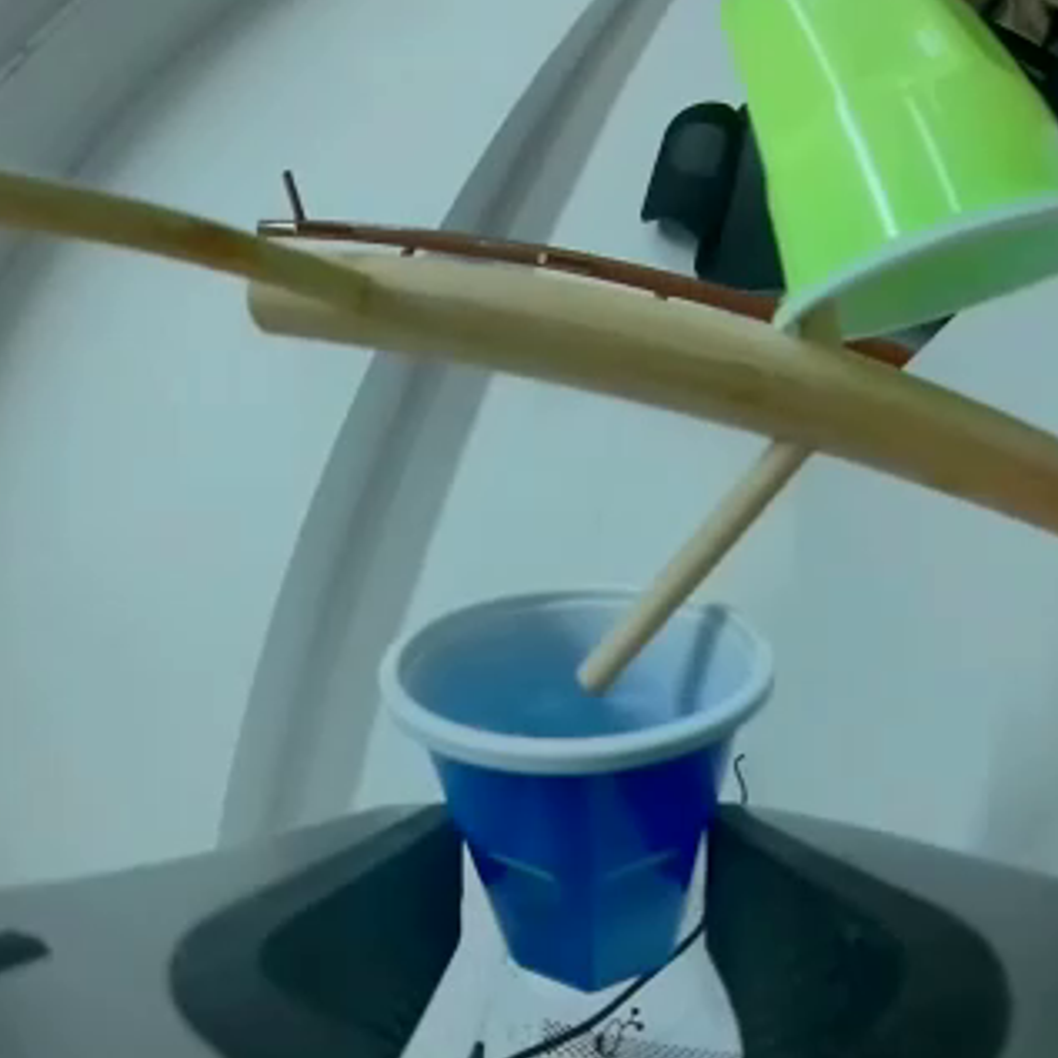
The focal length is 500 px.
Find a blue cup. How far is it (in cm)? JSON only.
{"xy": [585, 782], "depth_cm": 6.7}
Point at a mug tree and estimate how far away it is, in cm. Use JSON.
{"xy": [665, 358], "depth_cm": 8.6}
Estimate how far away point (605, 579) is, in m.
0.846
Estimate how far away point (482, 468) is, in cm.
89.8
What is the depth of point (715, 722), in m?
0.070
